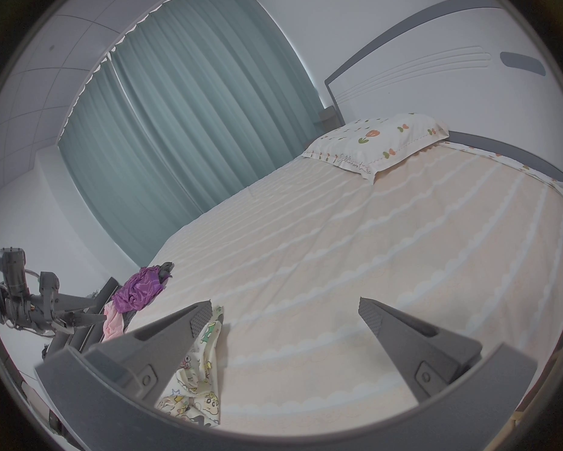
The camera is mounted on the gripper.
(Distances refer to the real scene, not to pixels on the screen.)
The point at (265, 320) and the point at (325, 216) are 26.8 centimeters apart.
From where the picture was taken, the point at (341, 191) is about 43.3 centimeters away.
In the real scene, the point at (421, 243) and the point at (240, 157) are separated by 152.9 centimeters, point to point.
The photo places the point at (325, 216) at a depth of 38.2 centimeters.
The point at (341, 191) and the point at (251, 133) sit about 125.2 centimeters from each other.
